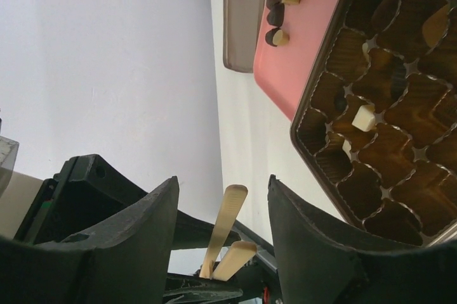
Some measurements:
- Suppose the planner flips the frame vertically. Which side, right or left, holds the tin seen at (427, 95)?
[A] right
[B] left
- [A] right
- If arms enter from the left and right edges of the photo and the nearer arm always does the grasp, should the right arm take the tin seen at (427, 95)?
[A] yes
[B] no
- [A] yes
